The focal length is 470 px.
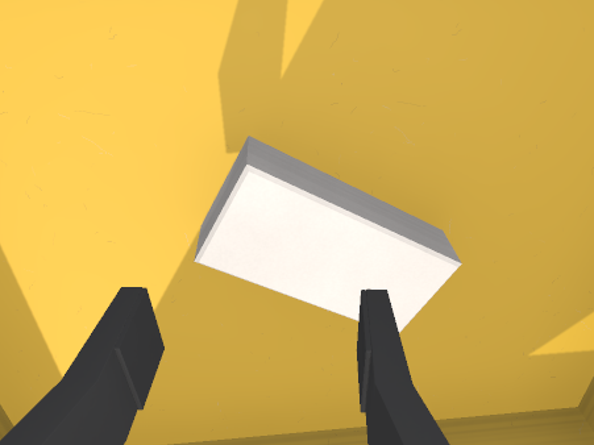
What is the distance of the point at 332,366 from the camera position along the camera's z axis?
7.02 inches

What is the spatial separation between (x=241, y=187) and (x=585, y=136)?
3.93 inches

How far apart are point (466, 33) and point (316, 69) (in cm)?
3.8

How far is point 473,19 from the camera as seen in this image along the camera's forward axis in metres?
0.11

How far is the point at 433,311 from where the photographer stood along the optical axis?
16.6 cm

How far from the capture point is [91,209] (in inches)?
5.30

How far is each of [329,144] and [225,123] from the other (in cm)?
2.8

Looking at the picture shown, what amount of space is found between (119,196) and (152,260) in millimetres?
23

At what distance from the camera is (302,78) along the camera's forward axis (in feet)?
0.39

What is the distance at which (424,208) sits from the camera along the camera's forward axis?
5.56 inches

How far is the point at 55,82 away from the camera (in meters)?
0.12

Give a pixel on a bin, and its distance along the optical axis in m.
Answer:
(393, 92), 0.121 m

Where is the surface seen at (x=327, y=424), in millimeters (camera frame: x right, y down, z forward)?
(13, 87, 199)

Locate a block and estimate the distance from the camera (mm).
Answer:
(320, 237), 121 mm

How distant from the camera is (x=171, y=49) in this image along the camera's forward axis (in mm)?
113

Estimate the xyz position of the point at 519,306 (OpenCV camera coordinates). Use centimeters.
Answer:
(8.2, 3.1, 16.7)
